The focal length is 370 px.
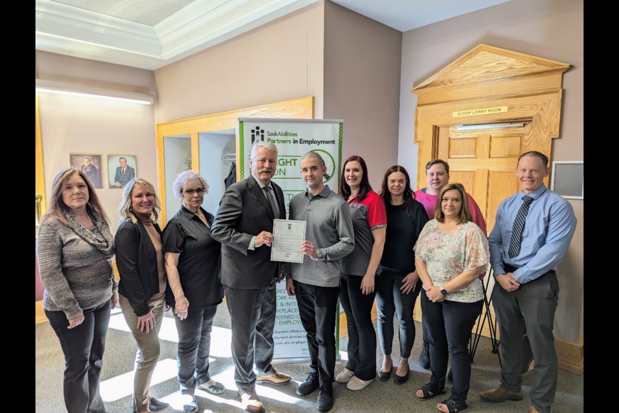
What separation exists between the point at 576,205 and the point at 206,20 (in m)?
4.22

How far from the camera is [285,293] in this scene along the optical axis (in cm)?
325

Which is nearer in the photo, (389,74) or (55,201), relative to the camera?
(55,201)

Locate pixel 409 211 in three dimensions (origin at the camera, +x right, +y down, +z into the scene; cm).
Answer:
(74, 4, 274)

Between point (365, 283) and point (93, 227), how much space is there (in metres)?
1.78

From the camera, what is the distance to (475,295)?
2406 mm

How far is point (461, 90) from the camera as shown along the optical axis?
12.3ft

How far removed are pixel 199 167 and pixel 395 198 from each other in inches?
129

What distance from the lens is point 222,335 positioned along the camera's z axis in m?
3.85

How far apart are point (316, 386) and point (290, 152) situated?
1.86m

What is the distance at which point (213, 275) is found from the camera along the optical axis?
8.20 feet

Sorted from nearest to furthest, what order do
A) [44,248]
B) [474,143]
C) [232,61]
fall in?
[44,248], [474,143], [232,61]

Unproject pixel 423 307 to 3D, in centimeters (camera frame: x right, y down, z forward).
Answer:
(81, 71, 262)

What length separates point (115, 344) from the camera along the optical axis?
3.69 m

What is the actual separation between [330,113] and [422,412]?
8.49ft

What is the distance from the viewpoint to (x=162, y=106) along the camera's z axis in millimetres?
5617

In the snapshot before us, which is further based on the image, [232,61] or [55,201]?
[232,61]

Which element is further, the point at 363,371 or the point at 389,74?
the point at 389,74

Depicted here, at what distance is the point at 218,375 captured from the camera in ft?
10.1

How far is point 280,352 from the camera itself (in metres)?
3.27

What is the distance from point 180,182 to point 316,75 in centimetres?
182

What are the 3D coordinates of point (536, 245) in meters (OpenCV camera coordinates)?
(1.51, 0.26, 2.47)

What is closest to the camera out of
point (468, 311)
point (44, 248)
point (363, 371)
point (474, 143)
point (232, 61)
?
point (44, 248)
